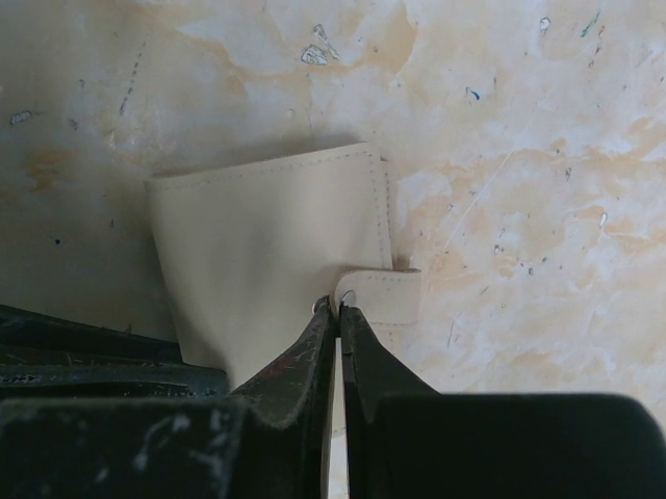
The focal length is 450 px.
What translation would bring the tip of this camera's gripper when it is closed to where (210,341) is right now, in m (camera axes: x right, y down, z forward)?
(-0.043, 0.009, 0.001)

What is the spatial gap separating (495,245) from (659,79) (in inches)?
3.69

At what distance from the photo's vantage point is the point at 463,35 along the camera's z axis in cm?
15.1

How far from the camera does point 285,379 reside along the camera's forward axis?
85 mm

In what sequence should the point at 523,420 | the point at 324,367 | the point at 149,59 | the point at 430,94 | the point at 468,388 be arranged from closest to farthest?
the point at 523,420 < the point at 324,367 < the point at 149,59 < the point at 430,94 < the point at 468,388

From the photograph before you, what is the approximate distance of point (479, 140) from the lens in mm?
164

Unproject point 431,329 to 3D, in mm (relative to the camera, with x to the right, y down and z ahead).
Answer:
(41, 33, 184)

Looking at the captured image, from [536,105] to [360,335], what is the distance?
0.115 m

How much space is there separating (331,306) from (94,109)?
9.4 centimetres

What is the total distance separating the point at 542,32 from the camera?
15.7 cm

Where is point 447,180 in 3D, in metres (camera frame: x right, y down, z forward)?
(0.043, -0.026, 0.166)

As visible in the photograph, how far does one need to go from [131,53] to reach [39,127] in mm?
34

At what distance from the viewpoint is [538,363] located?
0.671ft

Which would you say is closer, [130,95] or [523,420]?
[523,420]

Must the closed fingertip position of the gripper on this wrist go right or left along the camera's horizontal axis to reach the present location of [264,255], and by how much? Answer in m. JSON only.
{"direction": "left", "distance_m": 0.024}

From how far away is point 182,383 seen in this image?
12.9cm

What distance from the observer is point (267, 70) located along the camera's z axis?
141mm

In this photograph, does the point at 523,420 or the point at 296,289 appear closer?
the point at 523,420

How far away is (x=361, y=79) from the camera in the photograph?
0.485 feet

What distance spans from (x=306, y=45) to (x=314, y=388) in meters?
0.107

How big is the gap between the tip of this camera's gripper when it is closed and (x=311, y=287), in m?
0.013

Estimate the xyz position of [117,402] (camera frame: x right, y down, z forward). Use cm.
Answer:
(-1.6, 1.2, 3.4)

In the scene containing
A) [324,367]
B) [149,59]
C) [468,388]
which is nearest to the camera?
[324,367]

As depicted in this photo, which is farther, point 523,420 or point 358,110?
point 358,110

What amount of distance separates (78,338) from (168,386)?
0.031 metres

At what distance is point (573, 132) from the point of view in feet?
0.565

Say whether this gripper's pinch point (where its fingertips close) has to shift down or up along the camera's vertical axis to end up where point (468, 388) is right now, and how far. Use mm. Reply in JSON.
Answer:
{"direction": "down", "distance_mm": 41}
